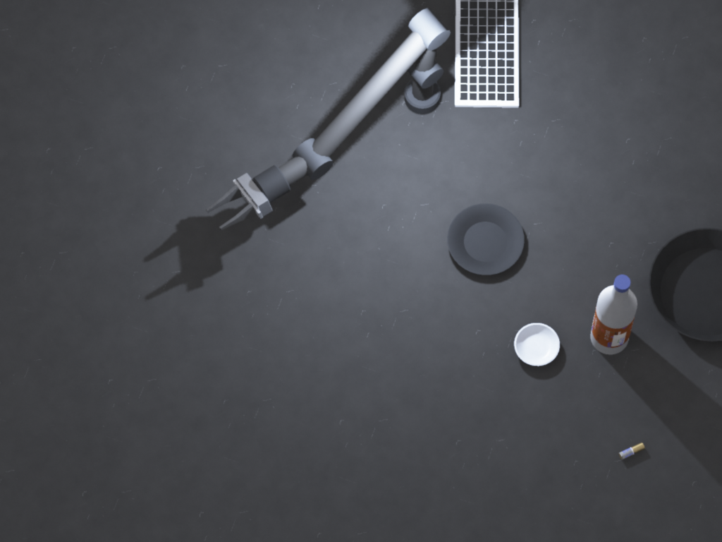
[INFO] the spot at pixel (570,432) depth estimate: 5.1 metres
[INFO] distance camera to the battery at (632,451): 5.0 metres
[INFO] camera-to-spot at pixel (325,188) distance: 5.3 metres
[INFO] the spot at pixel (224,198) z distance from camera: 5.1 metres
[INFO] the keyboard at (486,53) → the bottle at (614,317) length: 0.7 metres
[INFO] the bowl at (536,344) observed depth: 5.1 metres
